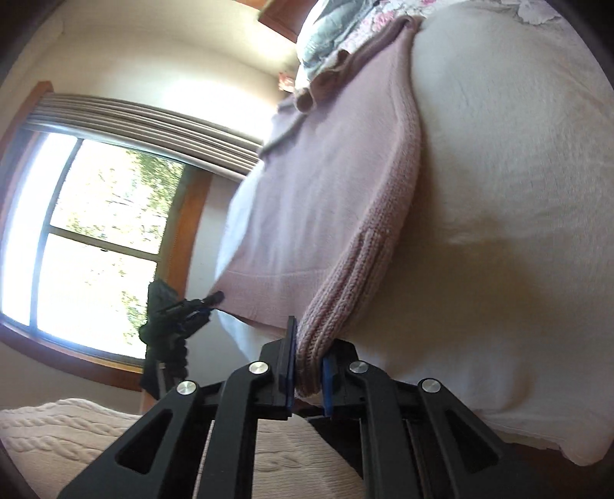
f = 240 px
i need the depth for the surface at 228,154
132.3 cm

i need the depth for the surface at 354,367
8.0 cm

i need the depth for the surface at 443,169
10.8 cm

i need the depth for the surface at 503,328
8.0 cm

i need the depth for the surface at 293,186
34.1 cm

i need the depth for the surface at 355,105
22.1 cm

